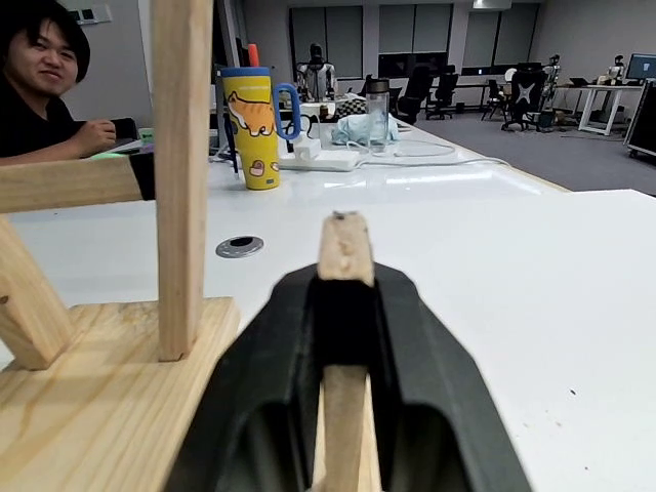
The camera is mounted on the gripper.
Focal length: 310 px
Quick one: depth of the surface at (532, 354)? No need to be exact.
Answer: Roughly 20 centimeters
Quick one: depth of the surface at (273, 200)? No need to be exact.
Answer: Roughly 47 centimeters
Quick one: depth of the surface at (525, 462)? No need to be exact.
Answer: Roughly 15 centimeters
